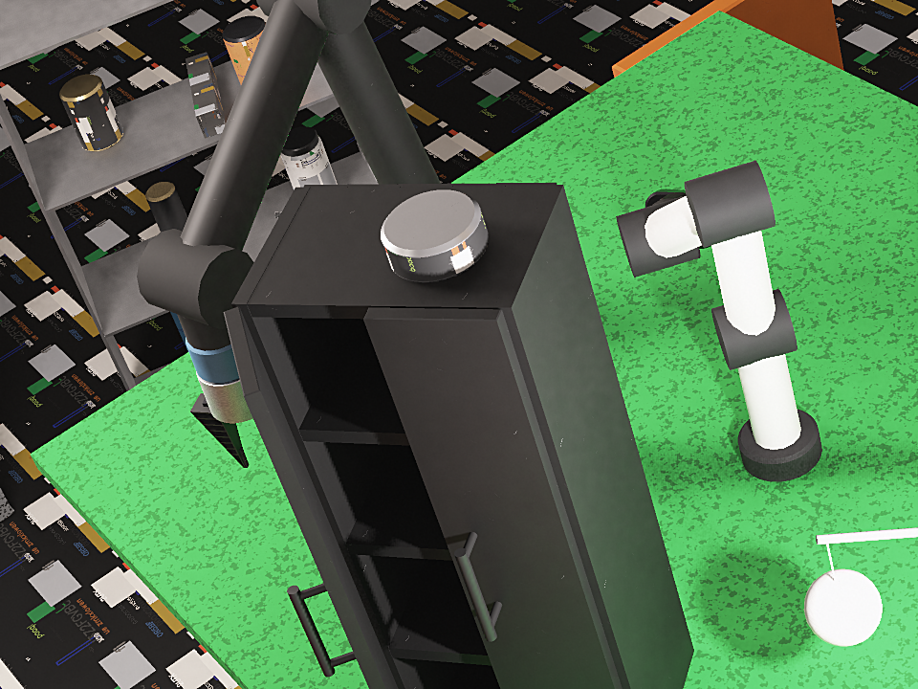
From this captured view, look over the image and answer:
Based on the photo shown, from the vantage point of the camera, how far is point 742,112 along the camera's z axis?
2.911 metres

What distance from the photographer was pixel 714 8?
10.723 ft

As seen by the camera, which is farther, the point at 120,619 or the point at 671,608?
the point at 120,619

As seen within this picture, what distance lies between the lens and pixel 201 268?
2223mm

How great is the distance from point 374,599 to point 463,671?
0.732ft

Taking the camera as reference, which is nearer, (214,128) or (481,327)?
(481,327)

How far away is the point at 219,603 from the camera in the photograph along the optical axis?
8.115ft

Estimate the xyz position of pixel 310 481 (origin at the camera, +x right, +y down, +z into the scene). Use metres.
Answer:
(-0.131, 0.121, 1.969)

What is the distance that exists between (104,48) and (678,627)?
10.509ft

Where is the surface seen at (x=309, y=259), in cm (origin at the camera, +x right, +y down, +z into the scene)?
(-12.6, -7.1, 188.4)

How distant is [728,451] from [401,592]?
0.471 meters

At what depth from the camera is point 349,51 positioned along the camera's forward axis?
91.71 inches

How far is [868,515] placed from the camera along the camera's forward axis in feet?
7.634

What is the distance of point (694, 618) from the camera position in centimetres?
228.1

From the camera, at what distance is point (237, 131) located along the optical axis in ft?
7.421

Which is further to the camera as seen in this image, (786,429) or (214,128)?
(214,128)

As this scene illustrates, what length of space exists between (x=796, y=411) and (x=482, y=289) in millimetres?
681
